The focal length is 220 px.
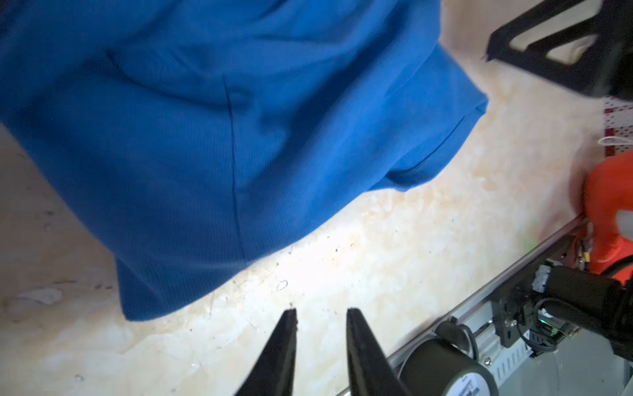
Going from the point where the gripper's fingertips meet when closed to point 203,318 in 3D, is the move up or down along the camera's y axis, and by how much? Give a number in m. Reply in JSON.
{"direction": "down", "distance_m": 0.024}

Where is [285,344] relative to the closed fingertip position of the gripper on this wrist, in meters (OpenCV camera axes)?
(-0.010, -0.006, -0.022)

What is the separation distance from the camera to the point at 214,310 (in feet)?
0.485

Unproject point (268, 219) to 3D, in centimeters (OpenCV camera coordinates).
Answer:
(-2.8, 1.2, 12.2)

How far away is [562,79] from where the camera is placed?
0.134 metres

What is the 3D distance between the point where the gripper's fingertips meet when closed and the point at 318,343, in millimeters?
105

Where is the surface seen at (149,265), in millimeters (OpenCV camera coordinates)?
(-83, 31, 108)

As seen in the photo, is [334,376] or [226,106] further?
[334,376]

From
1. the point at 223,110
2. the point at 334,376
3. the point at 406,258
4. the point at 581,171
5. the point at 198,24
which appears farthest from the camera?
the point at 581,171

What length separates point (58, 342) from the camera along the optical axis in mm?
118

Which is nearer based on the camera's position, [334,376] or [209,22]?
[209,22]

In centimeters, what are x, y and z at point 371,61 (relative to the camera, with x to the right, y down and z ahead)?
(3.4, -8.2, 14.4)

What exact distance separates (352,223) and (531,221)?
10.93 inches

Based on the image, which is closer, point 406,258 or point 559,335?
point 406,258

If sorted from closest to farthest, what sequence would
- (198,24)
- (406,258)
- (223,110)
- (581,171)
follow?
(198,24)
(223,110)
(406,258)
(581,171)

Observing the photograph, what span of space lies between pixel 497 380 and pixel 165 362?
14.32 inches

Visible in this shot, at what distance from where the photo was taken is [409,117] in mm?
181

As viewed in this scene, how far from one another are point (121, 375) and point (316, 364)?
12.7 centimetres

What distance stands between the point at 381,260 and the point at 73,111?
21.5 cm

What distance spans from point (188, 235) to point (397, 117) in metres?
0.162

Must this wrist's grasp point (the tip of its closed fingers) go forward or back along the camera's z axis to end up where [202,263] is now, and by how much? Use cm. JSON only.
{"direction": "forward", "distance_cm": 1.9}

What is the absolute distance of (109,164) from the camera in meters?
0.105

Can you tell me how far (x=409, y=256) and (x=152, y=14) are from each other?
0.766ft

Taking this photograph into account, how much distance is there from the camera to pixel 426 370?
0.199 metres

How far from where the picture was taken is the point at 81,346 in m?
0.122

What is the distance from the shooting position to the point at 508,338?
26.4 cm

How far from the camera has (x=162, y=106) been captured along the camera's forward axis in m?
0.110
